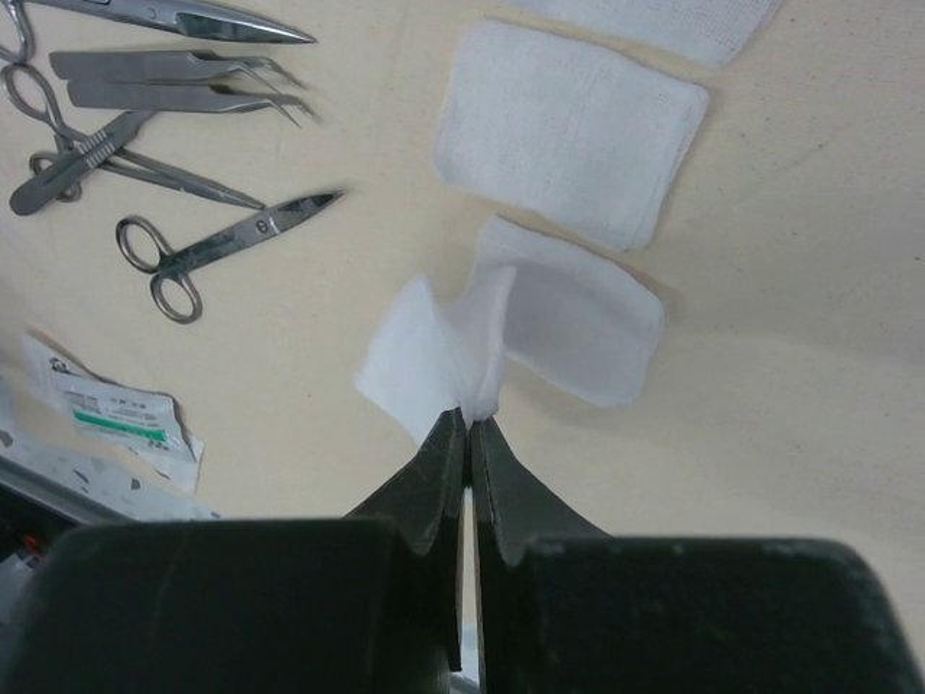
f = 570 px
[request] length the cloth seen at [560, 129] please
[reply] About 69 mm.
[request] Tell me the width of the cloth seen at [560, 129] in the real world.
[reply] About 47 mm.
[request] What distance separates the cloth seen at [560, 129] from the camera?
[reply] About 160 mm.
